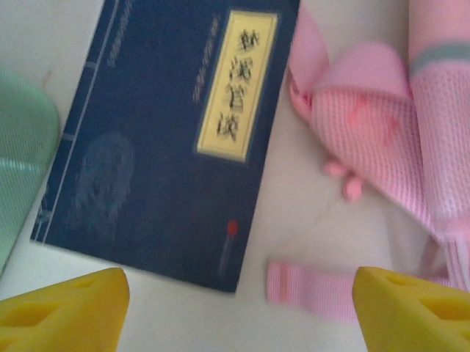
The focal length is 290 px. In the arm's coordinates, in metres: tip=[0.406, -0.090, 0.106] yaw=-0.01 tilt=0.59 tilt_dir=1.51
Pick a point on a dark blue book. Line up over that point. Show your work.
Dark blue book: pixel (157, 171)
Where the gripper would land: (236, 254)
Gap right in the picture ≈ -0.046 m
Gap up in the picture ≈ 0.049 m
Picture right, in the arm's axes = (cos(yaw), sin(yaw)) = (cos(-0.01), sin(-0.01)) = (1.000, -0.010)
Picture up, in the arm's axes = (-sin(yaw), cos(yaw)) = (0.010, 1.000)
Move = gap right × picture right + gap up × picture up = -0.046 × (1.000, -0.010) + 0.049 × (0.010, 1.000) = (-0.046, 0.049) m
Goal = tip + move = (0.406, -0.090) + (-0.046, 0.049) = (0.360, -0.041) m
Length of the move = √((-0.046)² + 0.049²) = 0.067 m
Lined up to begin with (within 0.02 m)? 0.067 ≥ 0.02, so no
